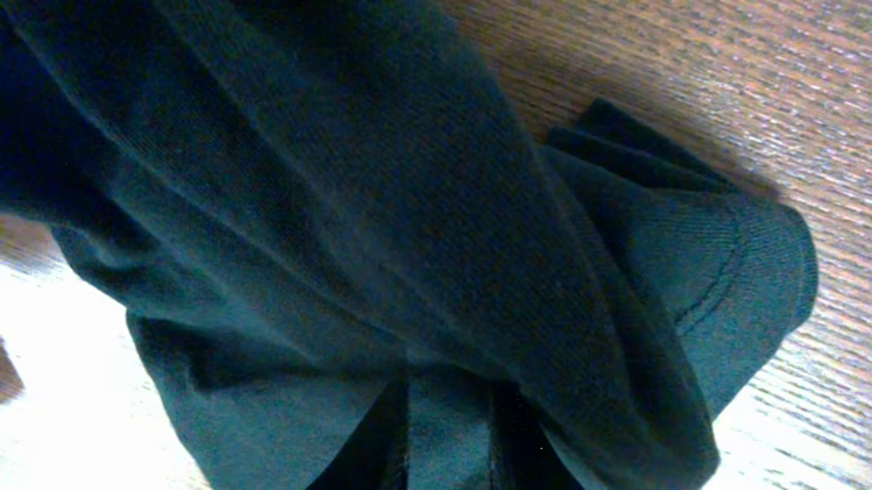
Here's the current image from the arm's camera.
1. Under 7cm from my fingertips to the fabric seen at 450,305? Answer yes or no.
yes
